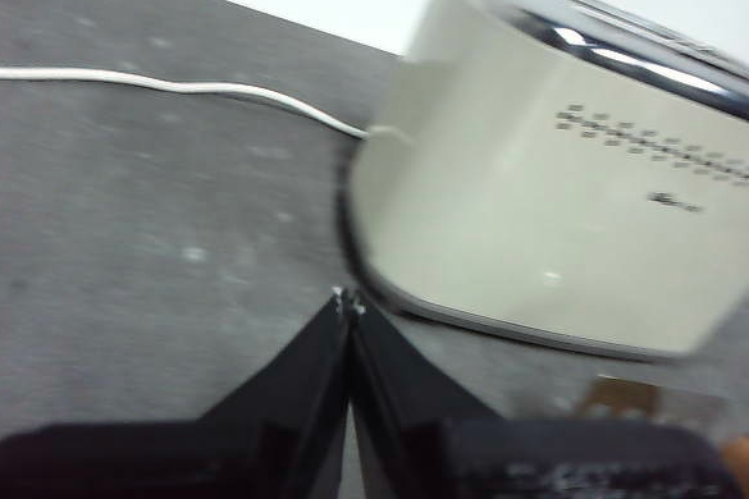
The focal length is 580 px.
Relative to the toaster, is a leftward gripper move in the camera view a move away from or toward it?
away from

Should the camera swing left or right to bring the toaster toward the centre of the view?
right

